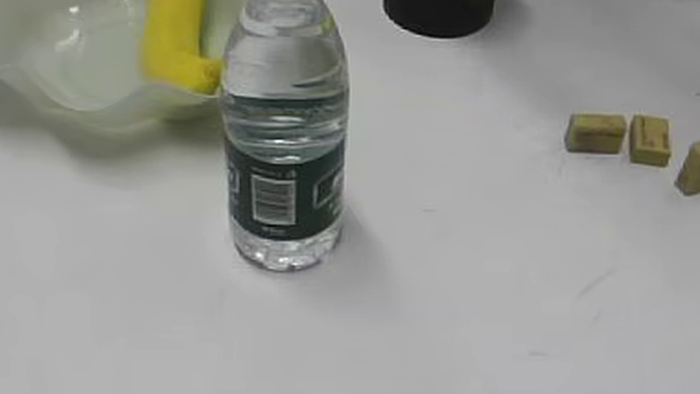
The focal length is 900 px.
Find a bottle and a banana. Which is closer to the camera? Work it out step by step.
Bottle: pixel (284, 74), depth: about 38.2 cm
Banana: pixel (170, 50), depth: about 52.6 cm
Comparison: 38.2 < 52.6
Closer: bottle
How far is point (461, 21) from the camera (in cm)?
61.4
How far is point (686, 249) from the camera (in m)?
0.496
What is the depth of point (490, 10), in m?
0.631
